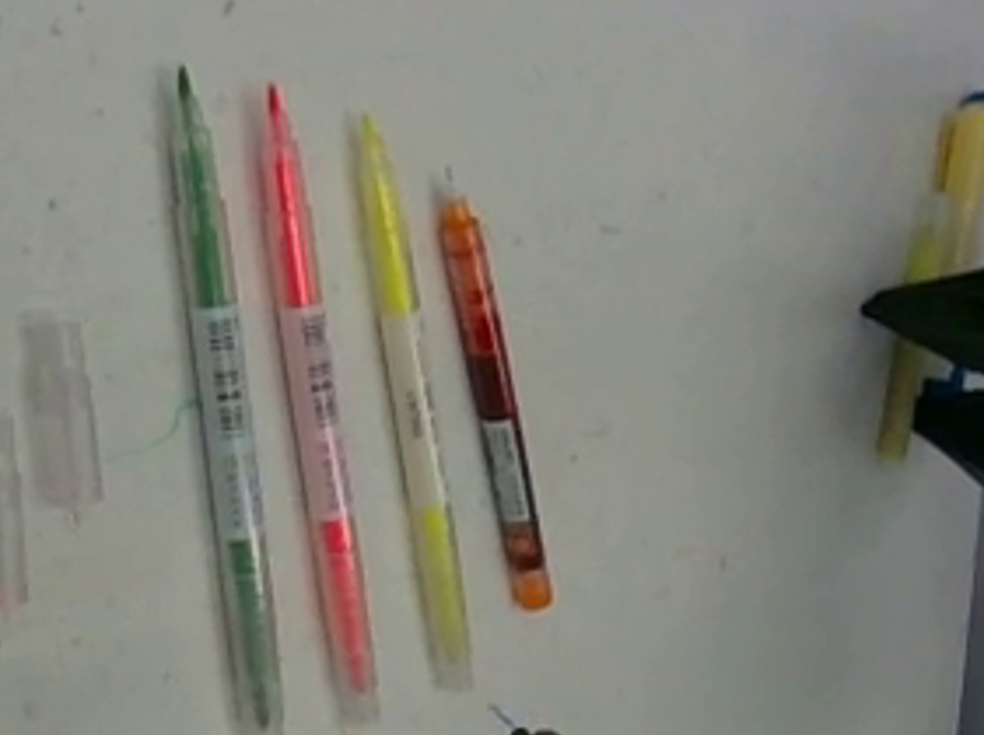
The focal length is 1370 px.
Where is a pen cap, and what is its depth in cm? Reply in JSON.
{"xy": [57, 376], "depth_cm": 24.7}
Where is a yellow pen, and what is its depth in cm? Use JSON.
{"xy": [383, 208], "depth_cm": 30.5}
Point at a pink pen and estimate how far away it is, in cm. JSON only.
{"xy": [288, 236], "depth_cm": 28.4}
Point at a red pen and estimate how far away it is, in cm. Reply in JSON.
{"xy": [460, 232], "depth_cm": 32.9}
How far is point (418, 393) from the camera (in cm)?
32.0
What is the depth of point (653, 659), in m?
0.44
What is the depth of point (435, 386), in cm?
33.9
